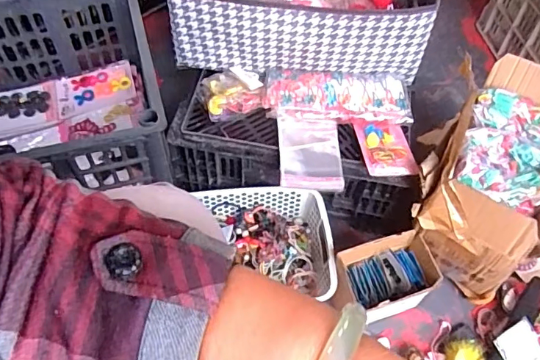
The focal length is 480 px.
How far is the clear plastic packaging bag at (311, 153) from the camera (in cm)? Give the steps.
Endpoints: (310, 119), (310, 189)
Physical size ~ 10.8 cm
Apparent size = 189 - 119 = 70 px
Depth = focal length * physical size / apparent size = 480 * 10.8 / 70 = 74.1 cm
